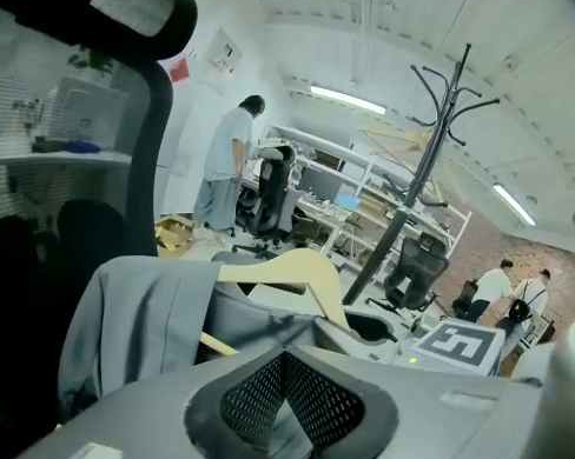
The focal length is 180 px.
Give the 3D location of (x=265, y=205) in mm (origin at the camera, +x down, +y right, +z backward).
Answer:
(-211, -186, -1530)

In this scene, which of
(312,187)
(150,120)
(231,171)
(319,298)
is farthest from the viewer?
(312,187)

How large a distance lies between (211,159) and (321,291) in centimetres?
153.4

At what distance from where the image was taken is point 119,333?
11.3 cm

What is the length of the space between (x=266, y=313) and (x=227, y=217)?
58.12 inches

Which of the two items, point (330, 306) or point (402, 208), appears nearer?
point (330, 306)

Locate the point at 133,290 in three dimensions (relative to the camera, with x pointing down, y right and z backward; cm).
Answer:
(5.7, -15.3, -13.5)

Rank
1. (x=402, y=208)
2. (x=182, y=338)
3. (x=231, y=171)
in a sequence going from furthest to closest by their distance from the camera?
1. (x=231, y=171)
2. (x=402, y=208)
3. (x=182, y=338)

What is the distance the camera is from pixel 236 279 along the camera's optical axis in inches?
7.37

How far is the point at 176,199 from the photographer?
1.80 meters

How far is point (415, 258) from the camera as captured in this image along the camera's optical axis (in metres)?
1.50

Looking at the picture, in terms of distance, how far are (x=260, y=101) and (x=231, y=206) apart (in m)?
1.02

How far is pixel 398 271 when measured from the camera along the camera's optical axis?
163.1 centimetres

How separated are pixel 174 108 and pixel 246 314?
4.914ft

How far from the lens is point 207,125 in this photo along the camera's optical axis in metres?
1.78

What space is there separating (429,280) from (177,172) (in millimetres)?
2772

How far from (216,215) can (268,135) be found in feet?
7.78

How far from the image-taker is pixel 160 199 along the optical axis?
1309mm

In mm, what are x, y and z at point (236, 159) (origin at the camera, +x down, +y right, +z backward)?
(-584, -413, -1400)

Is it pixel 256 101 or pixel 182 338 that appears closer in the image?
pixel 182 338

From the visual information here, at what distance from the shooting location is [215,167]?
1399mm

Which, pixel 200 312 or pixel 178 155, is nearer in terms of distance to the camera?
pixel 200 312

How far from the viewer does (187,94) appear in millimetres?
1065
